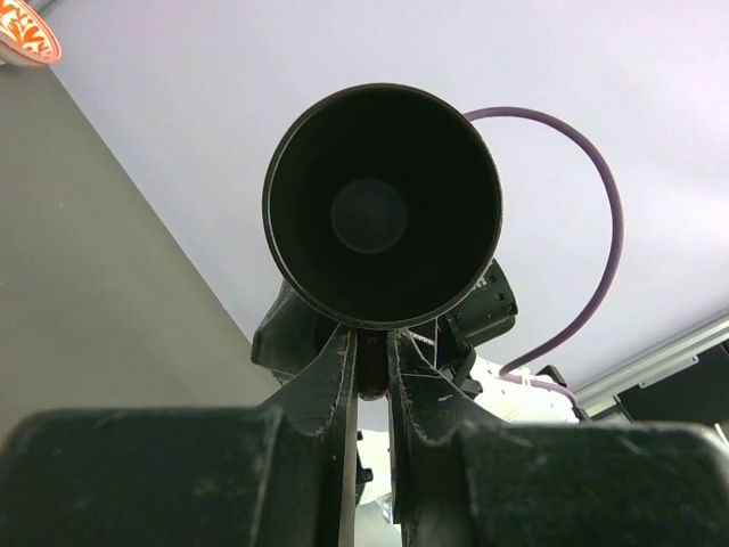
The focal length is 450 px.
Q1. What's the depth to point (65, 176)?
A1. About 22 inches.

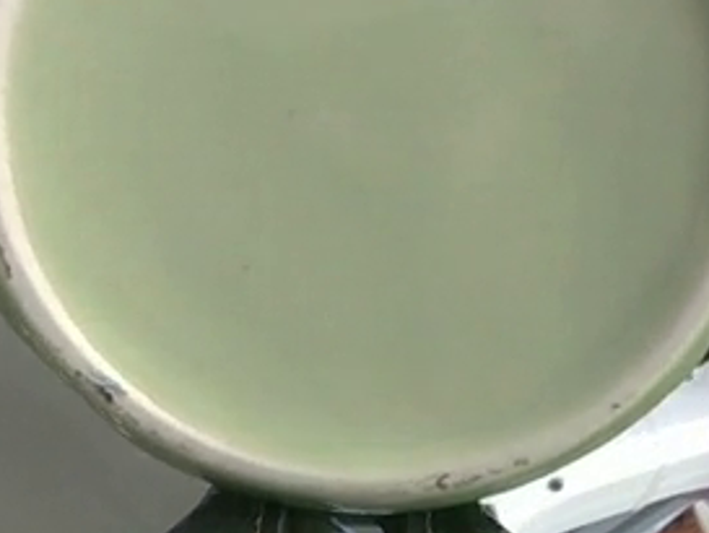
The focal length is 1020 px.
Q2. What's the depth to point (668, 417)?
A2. About 20 inches.

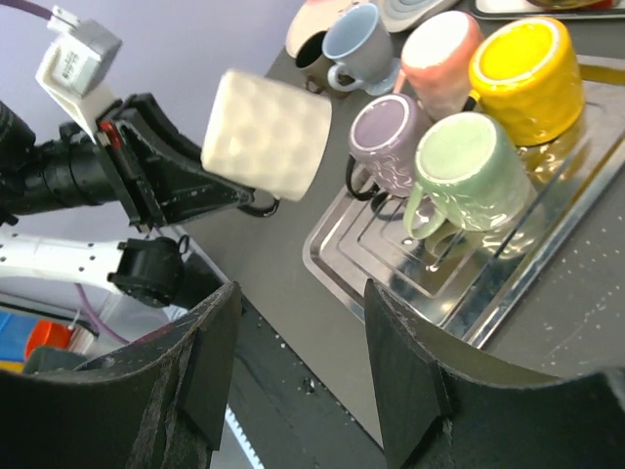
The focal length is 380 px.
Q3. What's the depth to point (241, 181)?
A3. About 12 inches.

